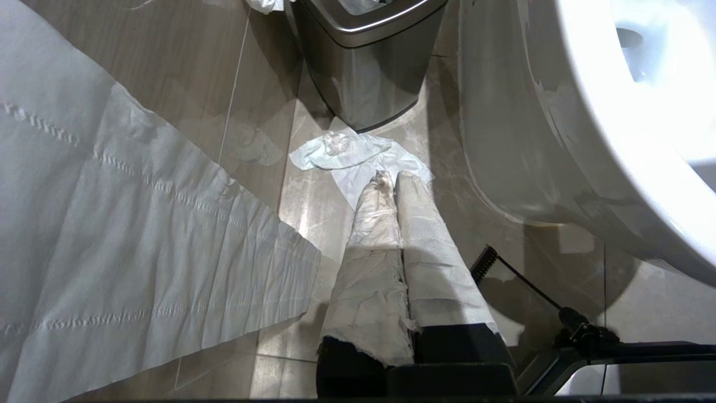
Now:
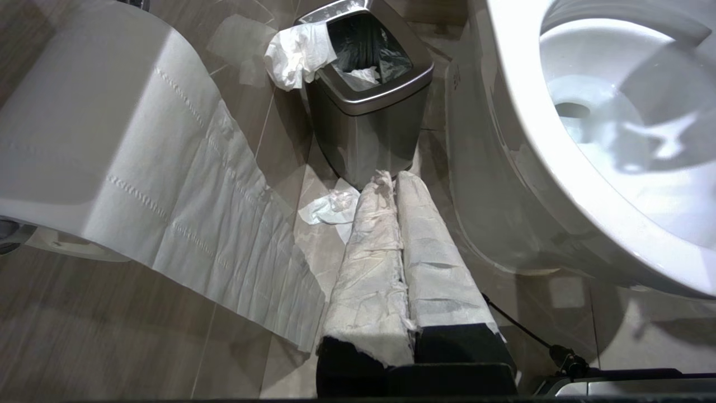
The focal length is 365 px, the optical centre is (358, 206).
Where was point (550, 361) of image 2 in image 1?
[556, 320]
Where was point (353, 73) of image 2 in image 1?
out of view
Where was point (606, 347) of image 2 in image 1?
[614, 301]
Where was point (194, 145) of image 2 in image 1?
[64, 184]
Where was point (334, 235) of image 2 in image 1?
[330, 182]
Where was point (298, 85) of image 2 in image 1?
[280, 6]
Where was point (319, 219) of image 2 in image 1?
[312, 164]
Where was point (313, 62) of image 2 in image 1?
out of view
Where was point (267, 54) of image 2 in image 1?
out of view
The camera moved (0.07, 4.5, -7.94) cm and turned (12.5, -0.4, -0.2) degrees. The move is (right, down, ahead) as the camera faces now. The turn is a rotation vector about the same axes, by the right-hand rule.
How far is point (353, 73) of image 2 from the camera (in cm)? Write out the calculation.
Same point in image 1: out of view, so can't triangulate
Estimated depth ≈ 69.6 cm
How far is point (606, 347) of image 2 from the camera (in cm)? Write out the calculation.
Same point in image 1: (614, 301)
Lens distortion: small
With the camera's turn undone = (614, 301) rotated by (-12.5, 0.4, 0.2) degrees = (640, 395)
Parallax in y = 395 - 347 = 48 px
Pixels from centre = 395 - 206 = 189 px
Depth = (focal length × move down - pixels from centre × move ahead) / parallax = (365 × 4.5 - 189 × (-7.94)) / 48 = (1642.5 - (-1500.66)) / 48 = 3143.16 / 48 = 65.5 cm
